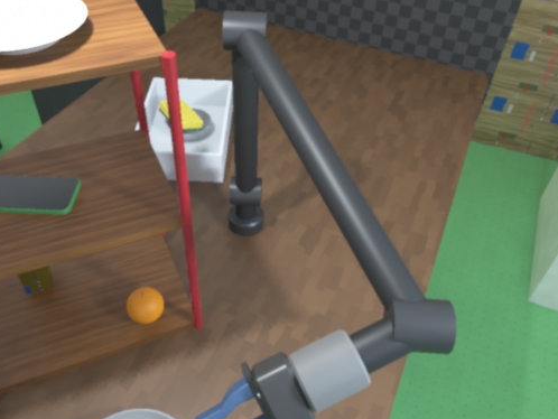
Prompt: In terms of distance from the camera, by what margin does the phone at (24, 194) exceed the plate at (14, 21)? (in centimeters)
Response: 15.2 centimetres

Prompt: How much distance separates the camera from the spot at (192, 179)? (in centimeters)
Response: 115.1 centimetres

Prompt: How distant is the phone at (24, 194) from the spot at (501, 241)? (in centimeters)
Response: 212.3 centimetres

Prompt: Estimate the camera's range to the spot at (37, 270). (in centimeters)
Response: 87.6 centimetres

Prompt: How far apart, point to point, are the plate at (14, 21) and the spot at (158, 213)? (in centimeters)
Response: 28.9 centimetres

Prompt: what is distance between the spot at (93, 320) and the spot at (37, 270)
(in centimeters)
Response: 12.9 centimetres

